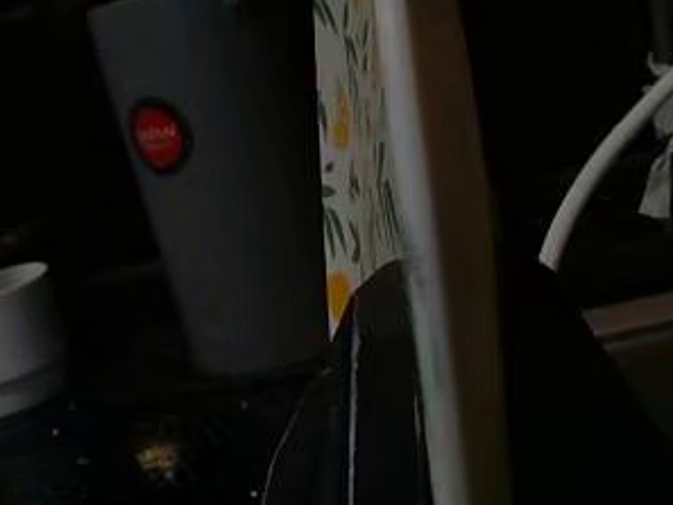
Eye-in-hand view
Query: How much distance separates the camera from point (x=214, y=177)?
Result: 536 millimeters
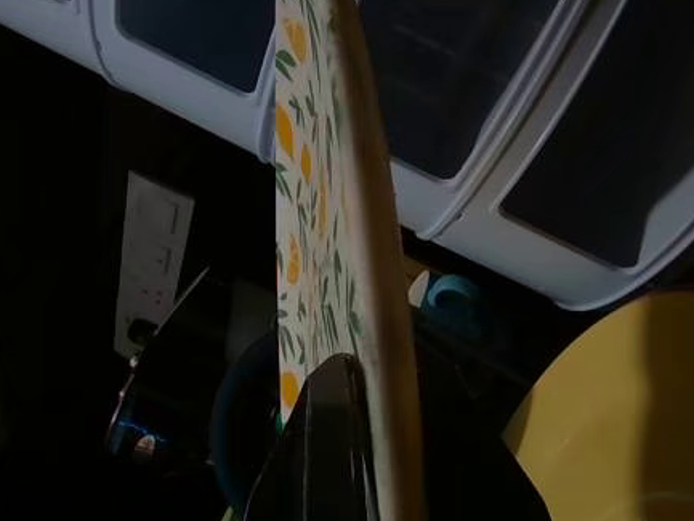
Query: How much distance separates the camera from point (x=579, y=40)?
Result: 282 millimeters
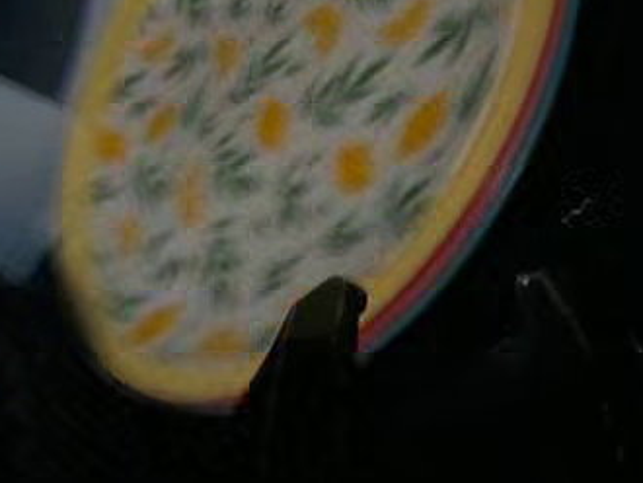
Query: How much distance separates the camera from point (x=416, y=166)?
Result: 198 millimeters
